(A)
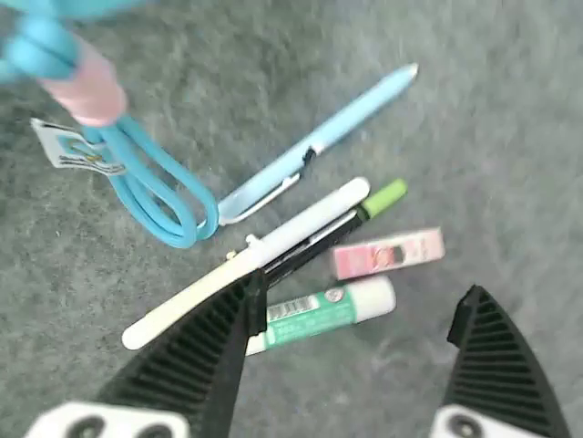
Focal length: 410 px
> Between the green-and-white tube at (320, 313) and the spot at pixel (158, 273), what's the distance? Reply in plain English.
distance from the green-and-white tube at (320, 313) to the spot at pixel (158, 273) is roughly 0.082 m
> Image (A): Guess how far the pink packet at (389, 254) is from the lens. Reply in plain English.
The distance between the lens and the pink packet at (389, 254) is 0.213 m.
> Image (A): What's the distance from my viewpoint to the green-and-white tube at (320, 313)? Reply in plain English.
The camera sees the green-and-white tube at (320, 313) at a depth of 0.203 m.
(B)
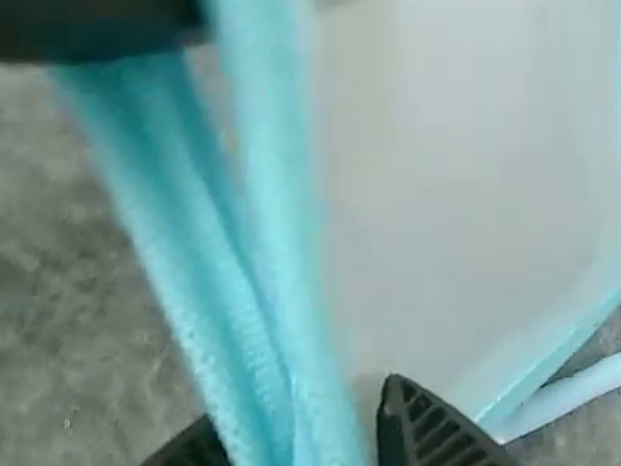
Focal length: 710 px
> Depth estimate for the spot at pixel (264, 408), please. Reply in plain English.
The camera sees the spot at pixel (264, 408) at a depth of 0.102 m.
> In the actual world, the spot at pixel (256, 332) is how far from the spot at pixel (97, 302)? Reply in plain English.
The real-world distance between the spot at pixel (256, 332) and the spot at pixel (97, 302) is approximately 0.123 m.
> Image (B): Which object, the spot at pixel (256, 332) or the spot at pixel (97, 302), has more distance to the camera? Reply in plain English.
Of the spot at pixel (256, 332) and the spot at pixel (97, 302), the one farther from the camera is the spot at pixel (97, 302).
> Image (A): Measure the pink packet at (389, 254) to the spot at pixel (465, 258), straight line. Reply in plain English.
The direct distance between the pink packet at (389, 254) and the spot at pixel (465, 258) works out to 0.053 m.
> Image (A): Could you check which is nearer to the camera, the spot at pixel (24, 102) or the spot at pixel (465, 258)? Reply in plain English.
For the spot at pixel (24, 102) versus the spot at pixel (465, 258), closer to the camera is the spot at pixel (24, 102).
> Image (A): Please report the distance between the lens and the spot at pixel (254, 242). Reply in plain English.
The spot at pixel (254, 242) is at a depth of 0.204 m.
